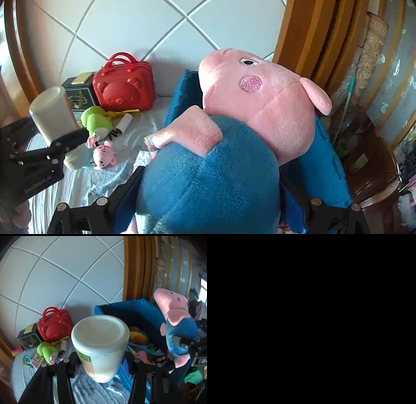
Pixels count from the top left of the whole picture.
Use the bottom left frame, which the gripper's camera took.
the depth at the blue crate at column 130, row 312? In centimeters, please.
61.2 cm
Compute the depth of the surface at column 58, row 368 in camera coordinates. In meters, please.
0.062 m
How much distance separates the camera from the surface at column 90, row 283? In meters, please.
0.643 m
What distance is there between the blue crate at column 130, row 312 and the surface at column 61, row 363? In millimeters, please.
624 mm
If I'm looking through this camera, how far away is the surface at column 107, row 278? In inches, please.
27.2 in
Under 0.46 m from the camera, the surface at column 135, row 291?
No
